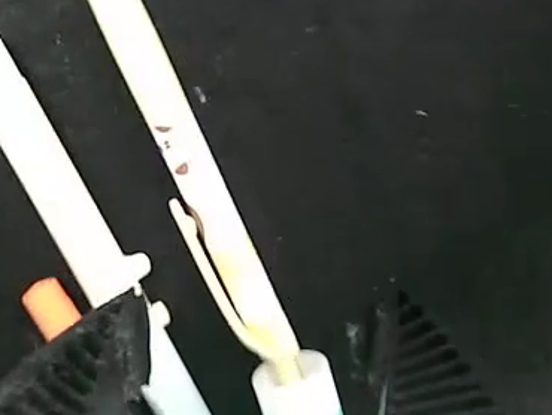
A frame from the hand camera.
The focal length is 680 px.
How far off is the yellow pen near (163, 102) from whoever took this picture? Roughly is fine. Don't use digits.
Six inches
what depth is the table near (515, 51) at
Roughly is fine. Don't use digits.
Eight inches
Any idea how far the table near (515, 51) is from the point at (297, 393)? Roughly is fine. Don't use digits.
Four inches
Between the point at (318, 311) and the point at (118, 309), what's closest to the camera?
The point at (118, 309)
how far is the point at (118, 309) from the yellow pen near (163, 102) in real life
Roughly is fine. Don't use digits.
Two inches
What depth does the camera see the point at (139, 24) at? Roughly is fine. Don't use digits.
Six inches
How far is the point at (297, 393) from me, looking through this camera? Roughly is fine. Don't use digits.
Seven inches
